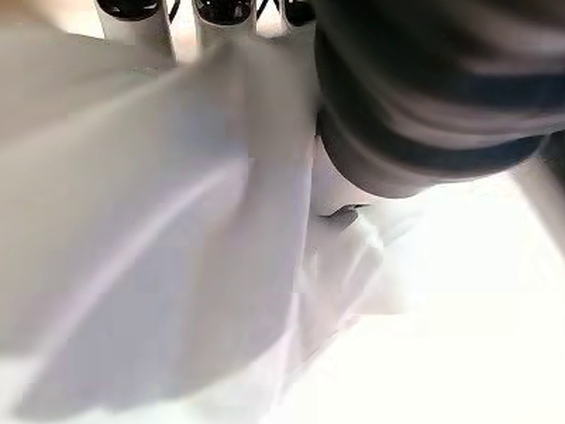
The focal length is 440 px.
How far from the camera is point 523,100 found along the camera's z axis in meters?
0.069

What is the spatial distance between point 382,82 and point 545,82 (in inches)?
0.91

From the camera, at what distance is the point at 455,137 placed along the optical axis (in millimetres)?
80

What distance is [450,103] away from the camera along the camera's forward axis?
0.071m

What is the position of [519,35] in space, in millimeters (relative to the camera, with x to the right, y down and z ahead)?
(31, -23, 60)

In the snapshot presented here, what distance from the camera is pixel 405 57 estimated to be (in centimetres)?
6.8

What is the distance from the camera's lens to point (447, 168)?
9.0 cm

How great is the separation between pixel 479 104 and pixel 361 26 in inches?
0.86

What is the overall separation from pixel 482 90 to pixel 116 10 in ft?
0.332

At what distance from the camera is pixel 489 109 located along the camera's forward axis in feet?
0.232

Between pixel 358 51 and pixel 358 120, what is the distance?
0.016 metres

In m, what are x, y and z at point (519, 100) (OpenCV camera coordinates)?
(0.036, -0.017, 0.069)

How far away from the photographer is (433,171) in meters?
0.092

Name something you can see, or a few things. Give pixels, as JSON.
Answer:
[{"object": "cloth", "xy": [81, 266]}]

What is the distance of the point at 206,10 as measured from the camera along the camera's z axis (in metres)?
0.125
